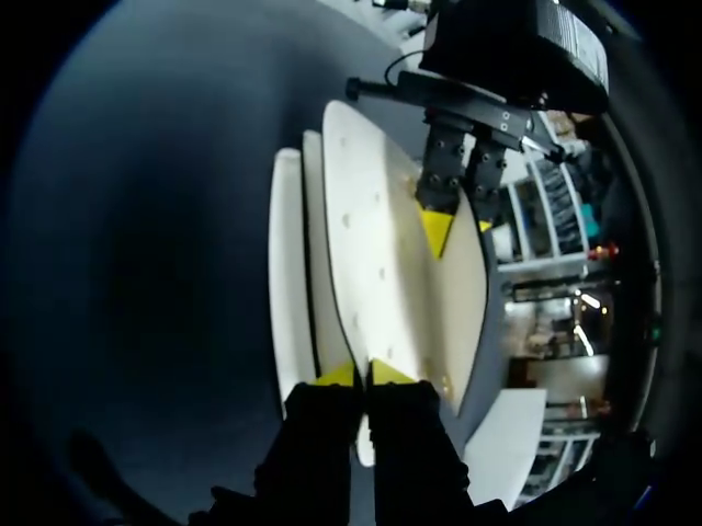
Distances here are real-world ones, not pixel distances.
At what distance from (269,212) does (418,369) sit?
0.150 metres

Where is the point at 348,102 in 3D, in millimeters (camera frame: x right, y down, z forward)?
(-15, -191, 210)

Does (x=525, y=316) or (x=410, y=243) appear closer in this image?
(x=410, y=243)

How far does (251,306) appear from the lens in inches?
4.89

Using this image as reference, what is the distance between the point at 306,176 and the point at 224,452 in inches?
7.57

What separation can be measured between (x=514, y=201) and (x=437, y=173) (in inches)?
111.65

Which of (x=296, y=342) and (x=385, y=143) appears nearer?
(x=296, y=342)

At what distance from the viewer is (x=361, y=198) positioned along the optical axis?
0.442 feet

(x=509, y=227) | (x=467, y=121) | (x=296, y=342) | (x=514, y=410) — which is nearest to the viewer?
(x=467, y=121)

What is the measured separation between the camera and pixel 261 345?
12.5cm

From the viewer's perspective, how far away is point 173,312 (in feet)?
0.298

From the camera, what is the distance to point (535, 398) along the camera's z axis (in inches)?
16.59

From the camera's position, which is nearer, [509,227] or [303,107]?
[303,107]

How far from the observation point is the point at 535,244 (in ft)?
7.133

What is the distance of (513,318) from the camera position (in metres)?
3.477

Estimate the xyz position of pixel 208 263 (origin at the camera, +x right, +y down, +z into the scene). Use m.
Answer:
(-0.084, -0.005, 0.109)

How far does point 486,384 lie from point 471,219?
462 millimetres

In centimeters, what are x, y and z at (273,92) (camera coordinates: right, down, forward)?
(-7.5, -15.5, 14.5)

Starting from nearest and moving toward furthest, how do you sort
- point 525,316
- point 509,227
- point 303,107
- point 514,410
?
point 303,107
point 514,410
point 509,227
point 525,316

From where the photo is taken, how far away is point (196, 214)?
10.5 cm

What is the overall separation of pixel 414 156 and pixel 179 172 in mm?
286

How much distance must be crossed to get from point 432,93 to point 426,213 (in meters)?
0.076

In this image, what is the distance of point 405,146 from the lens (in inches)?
11.01
